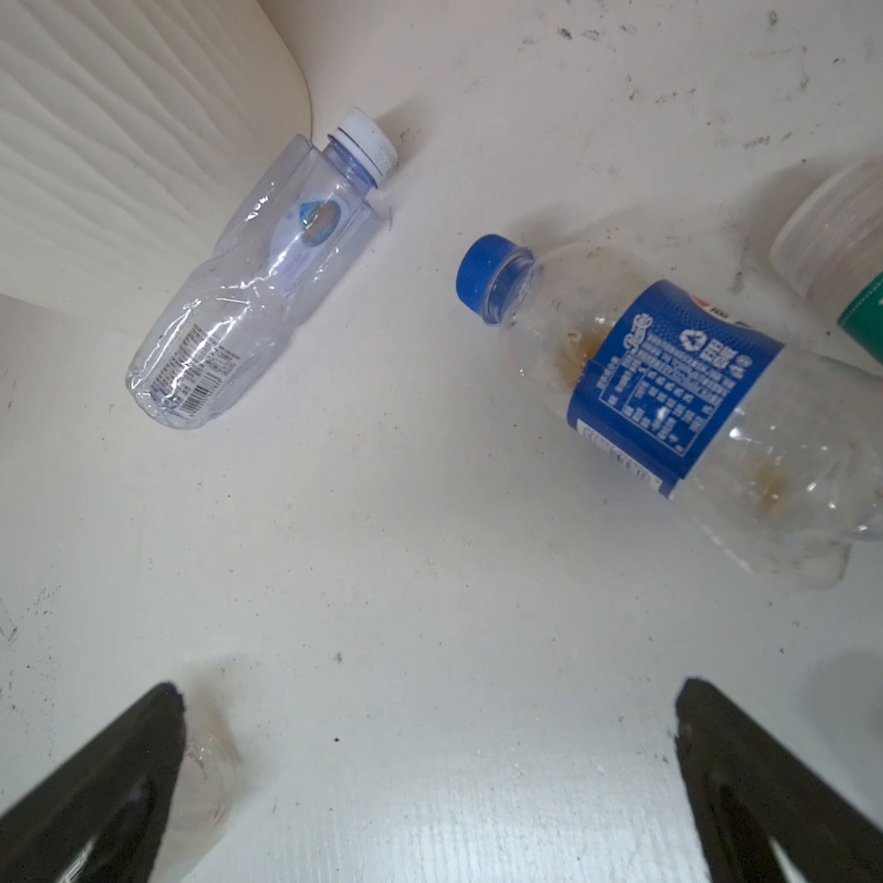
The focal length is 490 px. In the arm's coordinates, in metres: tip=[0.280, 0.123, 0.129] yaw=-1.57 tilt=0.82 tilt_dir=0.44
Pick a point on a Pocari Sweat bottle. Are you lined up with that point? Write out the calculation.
Pocari Sweat bottle: pixel (304, 225)
Where the gripper would land if lowered straight down: (551, 642)
Error right in the picture: about -0.101 m
Error up in the picture: about 0.178 m
Picture right, in the arm's axes = (cos(yaw), sin(yaw)) = (cos(-1.57), sin(-1.57)) = (0.001, -1.000)
Picture up, in the arm's axes = (-sin(yaw), cos(yaw)) = (1.000, 0.001)
Move = error right * picture right + error up * picture up = -0.101 * (0.001, -1.000) + 0.178 * (1.000, 0.001) = (0.178, 0.101) m
Goal = tip + move = (0.280, 0.123) + (0.178, 0.101) = (0.458, 0.224) m
Distance to move = sqrt(0.178^2 + 0.101^2) = 0.205 m
Lined up (within 0.02 m)? 0.205 >= 0.02, so no
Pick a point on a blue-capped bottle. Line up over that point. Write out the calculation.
Blue-capped bottle: pixel (755, 427)
Where the gripper would land if lowered straight down: (551, 642)
Error right in the picture: about 0.070 m
Error up in the picture: about 0.062 m
Picture right, in the arm's axes = (cos(yaw), sin(yaw)) = (cos(-1.57), sin(-1.57)) = (0.001, -1.000)
Picture up, in the arm's axes = (-sin(yaw), cos(yaw)) = (1.000, 0.001)
Move = error right * picture right + error up * picture up = 0.070 * (0.001, -1.000) + 0.062 * (1.000, 0.001) = (0.062, -0.070) m
Goal = tip + move = (0.280, 0.123) + (0.062, -0.070) = (0.342, 0.053) m
Distance to move = sqrt(0.062^2 + (-0.070)^2) = 0.094 m
Lined up before the move (within 0.02 m)? 0.094 >= 0.02, so no
